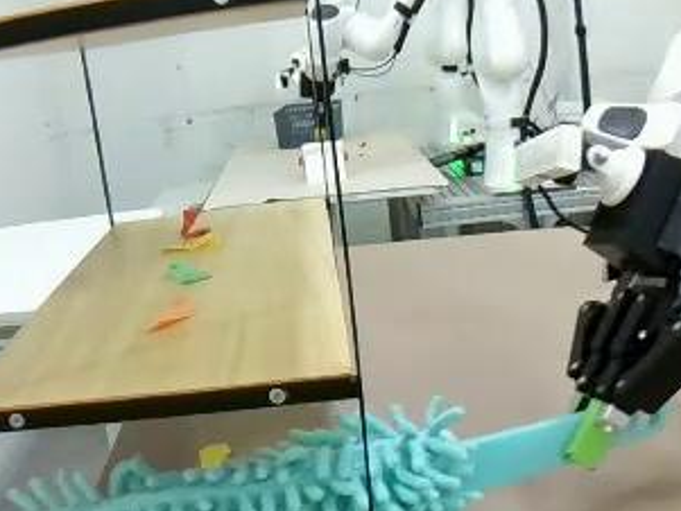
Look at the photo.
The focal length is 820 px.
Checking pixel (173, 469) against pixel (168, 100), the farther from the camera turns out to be pixel (168, 100).
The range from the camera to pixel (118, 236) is six hundred seventy-eight millimetres.
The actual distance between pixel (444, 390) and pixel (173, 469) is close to three hundred twenty-nine millimetres.
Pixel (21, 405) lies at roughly three hundred sixty-one millimetres from the camera.
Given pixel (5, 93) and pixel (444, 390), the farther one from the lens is pixel (5, 93).
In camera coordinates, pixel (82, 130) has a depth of three thousand five hundred ninety-five millimetres.
